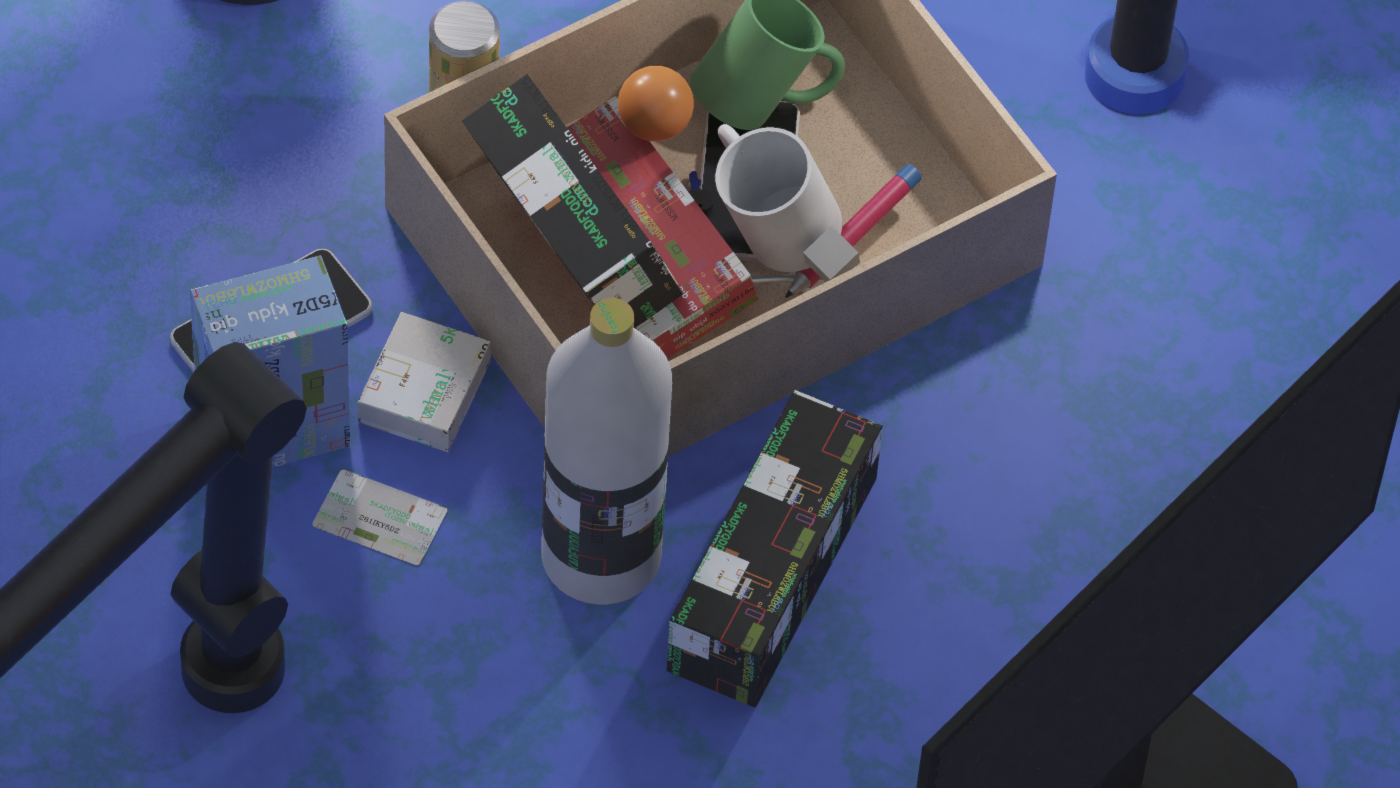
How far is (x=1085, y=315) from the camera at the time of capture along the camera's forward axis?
444.2 cm

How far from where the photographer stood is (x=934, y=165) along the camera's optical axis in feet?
14.793

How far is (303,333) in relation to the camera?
4211 mm

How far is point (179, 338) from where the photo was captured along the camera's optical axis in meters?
4.391

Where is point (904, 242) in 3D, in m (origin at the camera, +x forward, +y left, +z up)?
(4.469, -0.155, 0.115)

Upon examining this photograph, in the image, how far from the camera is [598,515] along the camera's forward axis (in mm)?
4186

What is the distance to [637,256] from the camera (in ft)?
14.062

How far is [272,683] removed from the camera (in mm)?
4216

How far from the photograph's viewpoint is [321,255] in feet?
14.554

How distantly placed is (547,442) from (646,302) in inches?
8.75

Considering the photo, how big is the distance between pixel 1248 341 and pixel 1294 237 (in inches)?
4.09

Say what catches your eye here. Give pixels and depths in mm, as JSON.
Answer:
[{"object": "card", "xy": [380, 517], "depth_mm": 4321}, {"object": "marker", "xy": [865, 219], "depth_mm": 4426}]

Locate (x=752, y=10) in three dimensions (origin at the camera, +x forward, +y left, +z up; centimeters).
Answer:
(443.9, -3.9, 28.8)

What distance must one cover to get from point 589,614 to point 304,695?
21.6 cm

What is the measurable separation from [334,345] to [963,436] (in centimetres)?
48.5
